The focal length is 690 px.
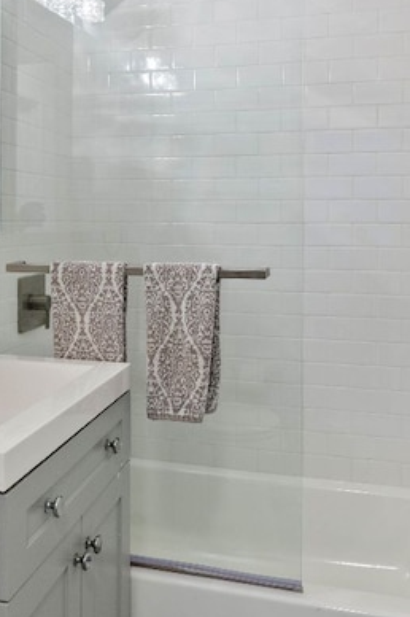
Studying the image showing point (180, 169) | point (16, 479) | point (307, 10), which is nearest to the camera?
point (16, 479)

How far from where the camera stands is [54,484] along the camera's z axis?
1324 millimetres

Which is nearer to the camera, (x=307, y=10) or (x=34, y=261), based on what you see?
(x=34, y=261)

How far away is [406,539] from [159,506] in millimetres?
933

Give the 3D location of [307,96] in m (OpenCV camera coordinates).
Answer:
(0.37, -0.79, 2.49)

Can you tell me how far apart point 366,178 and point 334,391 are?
78 centimetres

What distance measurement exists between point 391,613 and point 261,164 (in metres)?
1.17

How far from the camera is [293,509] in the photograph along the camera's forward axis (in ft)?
6.58

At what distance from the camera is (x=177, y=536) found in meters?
2.00

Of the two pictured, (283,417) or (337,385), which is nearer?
(283,417)

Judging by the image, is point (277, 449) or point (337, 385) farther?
point (337, 385)

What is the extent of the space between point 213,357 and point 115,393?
1.14 ft

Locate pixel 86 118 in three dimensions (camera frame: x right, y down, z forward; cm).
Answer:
(-36, -57, 200)

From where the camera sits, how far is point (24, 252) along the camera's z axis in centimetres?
202

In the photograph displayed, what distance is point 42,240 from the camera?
2.02 m

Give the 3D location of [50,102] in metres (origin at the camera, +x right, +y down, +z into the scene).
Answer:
(-0.47, -0.63, 2.02)

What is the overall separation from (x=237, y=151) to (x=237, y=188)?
11cm

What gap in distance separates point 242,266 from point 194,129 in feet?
1.36

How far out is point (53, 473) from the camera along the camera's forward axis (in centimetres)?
131

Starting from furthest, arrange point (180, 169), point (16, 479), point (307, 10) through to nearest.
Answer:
point (307, 10) > point (180, 169) > point (16, 479)

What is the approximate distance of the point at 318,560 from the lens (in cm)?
249

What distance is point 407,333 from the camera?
248 cm

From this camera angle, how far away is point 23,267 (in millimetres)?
2015
